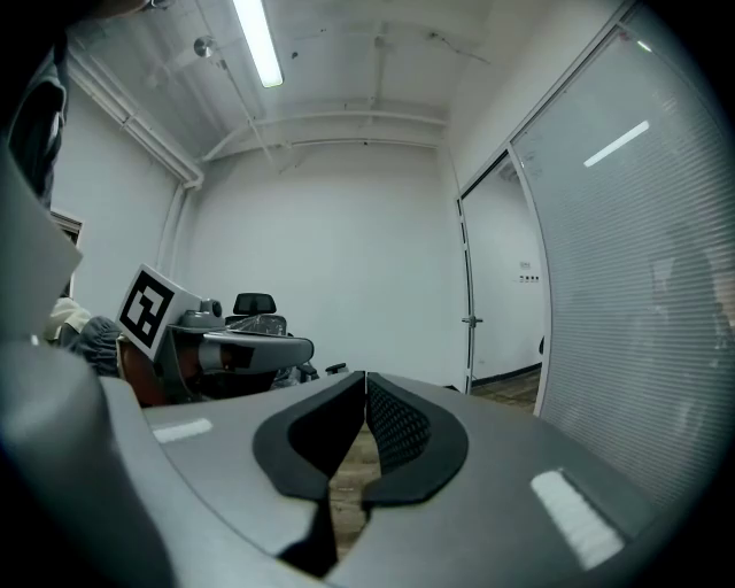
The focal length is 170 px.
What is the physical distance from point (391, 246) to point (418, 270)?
0.40 metres

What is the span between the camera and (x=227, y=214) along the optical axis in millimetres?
1784

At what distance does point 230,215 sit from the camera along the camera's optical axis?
178.5cm

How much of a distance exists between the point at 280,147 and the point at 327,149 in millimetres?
713

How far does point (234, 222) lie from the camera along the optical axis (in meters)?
1.78

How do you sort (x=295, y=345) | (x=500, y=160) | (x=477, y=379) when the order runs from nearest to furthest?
(x=295, y=345) → (x=500, y=160) → (x=477, y=379)

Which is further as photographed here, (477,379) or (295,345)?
(477,379)

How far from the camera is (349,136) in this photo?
68.74 inches

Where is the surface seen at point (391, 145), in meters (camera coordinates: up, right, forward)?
(2.025, 0.307, 1.974)

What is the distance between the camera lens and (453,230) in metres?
1.81

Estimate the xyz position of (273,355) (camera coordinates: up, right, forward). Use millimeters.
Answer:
(-58, -86, 140)

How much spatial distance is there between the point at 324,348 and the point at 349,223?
4.544 ft

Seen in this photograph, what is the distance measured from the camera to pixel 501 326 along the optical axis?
5.767ft

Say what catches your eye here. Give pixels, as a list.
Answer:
- door [473,314]

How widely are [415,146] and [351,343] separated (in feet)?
9.00

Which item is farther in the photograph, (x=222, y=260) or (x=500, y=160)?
(x=222, y=260)

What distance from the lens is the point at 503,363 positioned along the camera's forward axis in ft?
5.70

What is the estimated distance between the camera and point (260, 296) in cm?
120.0
